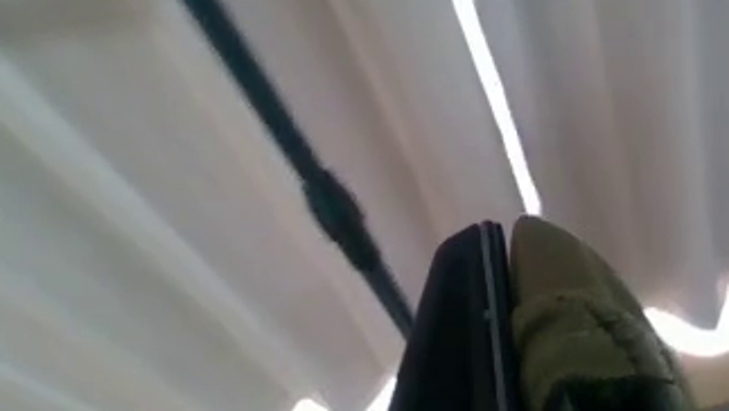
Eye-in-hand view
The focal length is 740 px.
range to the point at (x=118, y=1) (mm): 711
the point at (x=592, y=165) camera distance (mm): 897
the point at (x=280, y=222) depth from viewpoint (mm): 962
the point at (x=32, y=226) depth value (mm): 919
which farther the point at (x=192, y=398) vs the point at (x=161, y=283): point at (x=192, y=398)
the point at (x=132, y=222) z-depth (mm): 916
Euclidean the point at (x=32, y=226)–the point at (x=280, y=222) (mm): 283
